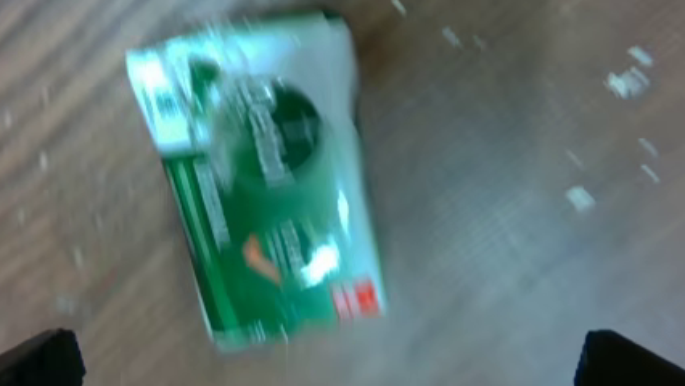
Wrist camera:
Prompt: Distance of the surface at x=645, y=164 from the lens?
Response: 171 mm or so.

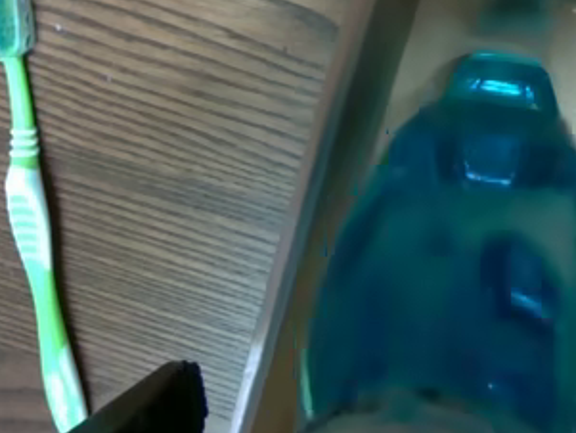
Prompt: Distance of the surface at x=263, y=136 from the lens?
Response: 210 mm or so.

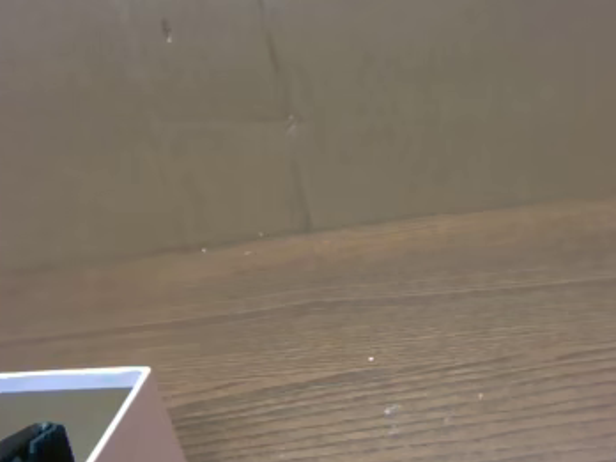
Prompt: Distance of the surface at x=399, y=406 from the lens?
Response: 366 mm or so.

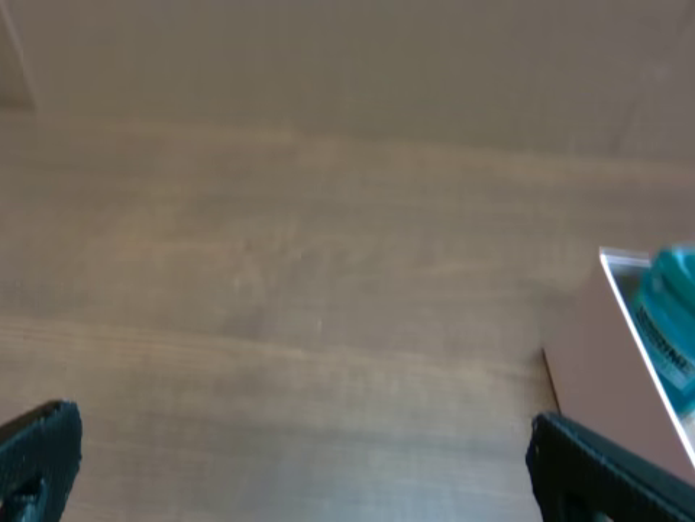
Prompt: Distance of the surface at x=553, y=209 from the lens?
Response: 558 mm or so.

